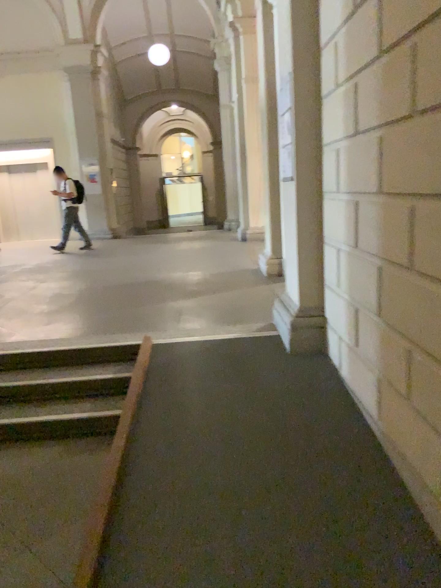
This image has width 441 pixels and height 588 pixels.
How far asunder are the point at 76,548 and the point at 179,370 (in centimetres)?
131

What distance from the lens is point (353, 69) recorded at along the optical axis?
2357 mm

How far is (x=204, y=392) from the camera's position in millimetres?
2963

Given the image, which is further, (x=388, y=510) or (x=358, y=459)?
(x=358, y=459)

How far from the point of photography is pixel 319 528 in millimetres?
1880

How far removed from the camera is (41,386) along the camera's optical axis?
353cm

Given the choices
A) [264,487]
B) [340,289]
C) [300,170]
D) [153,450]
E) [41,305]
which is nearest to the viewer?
[264,487]

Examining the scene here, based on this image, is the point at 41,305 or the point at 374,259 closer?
the point at 374,259

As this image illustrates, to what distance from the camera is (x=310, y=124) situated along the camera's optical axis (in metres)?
3.18

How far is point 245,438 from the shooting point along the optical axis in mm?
2482

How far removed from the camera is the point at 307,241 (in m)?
3.33

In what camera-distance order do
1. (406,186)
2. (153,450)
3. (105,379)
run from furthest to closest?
(105,379) → (153,450) → (406,186)

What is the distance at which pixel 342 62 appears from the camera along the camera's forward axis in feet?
8.32

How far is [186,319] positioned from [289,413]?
1802 millimetres

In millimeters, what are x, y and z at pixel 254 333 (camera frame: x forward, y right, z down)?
(3830, 277, 356)

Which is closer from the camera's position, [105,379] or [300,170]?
[300,170]

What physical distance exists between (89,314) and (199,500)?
280 cm

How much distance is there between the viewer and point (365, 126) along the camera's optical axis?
226 cm

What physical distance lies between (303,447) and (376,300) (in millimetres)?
789

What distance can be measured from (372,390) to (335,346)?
0.70 m

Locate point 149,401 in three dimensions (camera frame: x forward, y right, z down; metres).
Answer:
(2.88, -0.41, 0.67)

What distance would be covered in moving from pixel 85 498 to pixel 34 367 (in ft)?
4.65

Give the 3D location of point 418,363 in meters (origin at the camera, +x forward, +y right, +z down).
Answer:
(1.85, 0.75, 0.28)
